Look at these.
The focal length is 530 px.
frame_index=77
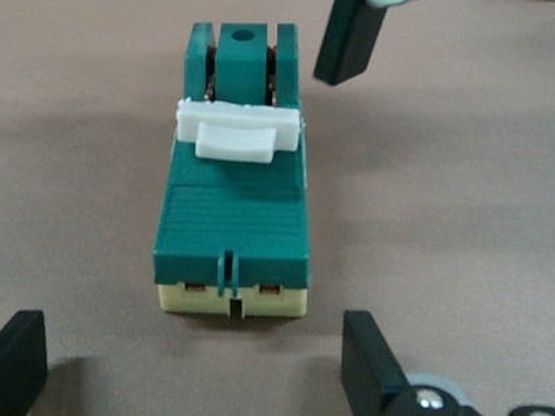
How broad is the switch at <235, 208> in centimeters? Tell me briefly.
Around 4.3 cm across.
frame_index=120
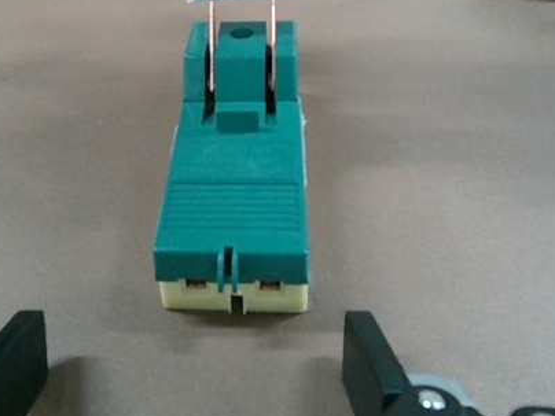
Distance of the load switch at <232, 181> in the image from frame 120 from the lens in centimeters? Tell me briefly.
About 16.7 cm.
